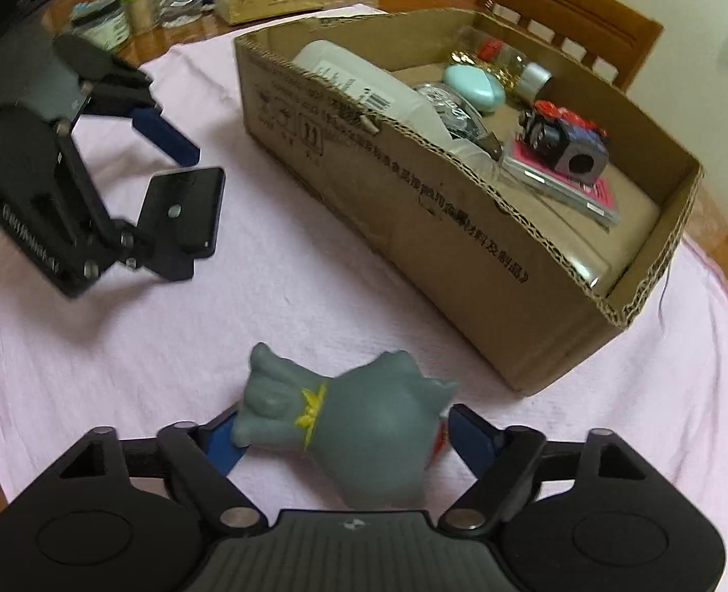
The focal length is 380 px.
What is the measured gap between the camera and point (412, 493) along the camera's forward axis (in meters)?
0.12

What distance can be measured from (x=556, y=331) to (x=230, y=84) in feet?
1.02

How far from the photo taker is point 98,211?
0.404 feet

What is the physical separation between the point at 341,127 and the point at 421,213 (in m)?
0.05

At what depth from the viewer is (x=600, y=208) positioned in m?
0.20

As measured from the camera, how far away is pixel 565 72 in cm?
25.3

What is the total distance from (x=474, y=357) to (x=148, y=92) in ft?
0.78

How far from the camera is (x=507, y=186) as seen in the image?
8.63 inches

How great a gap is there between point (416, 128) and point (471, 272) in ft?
0.22

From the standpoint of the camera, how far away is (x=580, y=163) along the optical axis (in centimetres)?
19.7

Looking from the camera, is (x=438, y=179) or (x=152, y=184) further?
(x=152, y=184)

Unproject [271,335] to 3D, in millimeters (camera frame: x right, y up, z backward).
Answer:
(-42, -18, -171)

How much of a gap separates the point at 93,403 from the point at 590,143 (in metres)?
0.31

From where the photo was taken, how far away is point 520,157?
0.21 meters

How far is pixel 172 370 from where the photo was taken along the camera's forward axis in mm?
157

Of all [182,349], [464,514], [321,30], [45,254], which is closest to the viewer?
[464,514]

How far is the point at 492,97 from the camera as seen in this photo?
24.8 centimetres

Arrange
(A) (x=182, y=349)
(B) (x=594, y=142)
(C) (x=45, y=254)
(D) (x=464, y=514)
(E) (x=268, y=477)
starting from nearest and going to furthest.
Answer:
1. (D) (x=464, y=514)
2. (C) (x=45, y=254)
3. (E) (x=268, y=477)
4. (A) (x=182, y=349)
5. (B) (x=594, y=142)

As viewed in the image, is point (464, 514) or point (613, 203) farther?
point (613, 203)

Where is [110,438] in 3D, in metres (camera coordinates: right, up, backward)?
(-0.065, -0.036, -0.078)

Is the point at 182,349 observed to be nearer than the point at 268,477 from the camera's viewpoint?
No

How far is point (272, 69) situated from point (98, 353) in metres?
0.17

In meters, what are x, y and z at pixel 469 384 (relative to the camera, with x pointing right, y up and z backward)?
(0.048, -0.040, -0.167)
